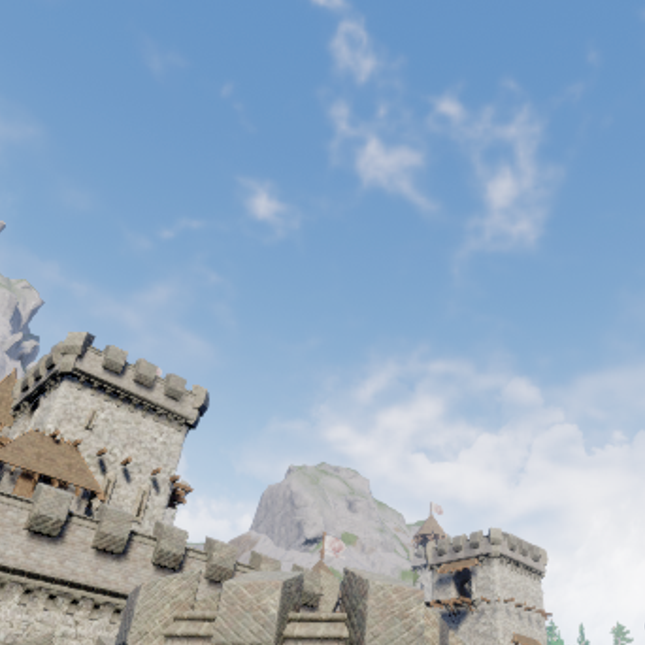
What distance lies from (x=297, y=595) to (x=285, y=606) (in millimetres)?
652

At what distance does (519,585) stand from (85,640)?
57.3m

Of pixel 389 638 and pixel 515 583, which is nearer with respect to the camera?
pixel 389 638

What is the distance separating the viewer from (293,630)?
12.3 m

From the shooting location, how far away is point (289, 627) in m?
12.4

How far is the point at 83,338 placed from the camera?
45.2 meters

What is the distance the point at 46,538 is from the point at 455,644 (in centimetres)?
1928

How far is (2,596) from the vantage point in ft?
83.9

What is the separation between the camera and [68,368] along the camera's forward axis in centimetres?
4415

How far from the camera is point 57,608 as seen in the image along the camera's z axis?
26.8 meters

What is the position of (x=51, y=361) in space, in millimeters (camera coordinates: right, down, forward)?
(-19490, 3116, 46145)

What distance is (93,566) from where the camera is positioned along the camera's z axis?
2802 centimetres

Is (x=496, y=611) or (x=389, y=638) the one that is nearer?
(x=389, y=638)

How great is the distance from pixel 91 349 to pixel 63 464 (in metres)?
9.16

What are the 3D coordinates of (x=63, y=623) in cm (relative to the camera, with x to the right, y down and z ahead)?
(-1097, 1307, 2665)

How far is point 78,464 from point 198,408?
10739mm

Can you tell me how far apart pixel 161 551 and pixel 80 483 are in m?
12.1

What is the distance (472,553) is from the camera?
7077cm

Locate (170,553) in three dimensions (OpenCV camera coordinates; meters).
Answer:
(-7.27, 11.50, 30.04)

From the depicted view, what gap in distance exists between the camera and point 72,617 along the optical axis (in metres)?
27.0
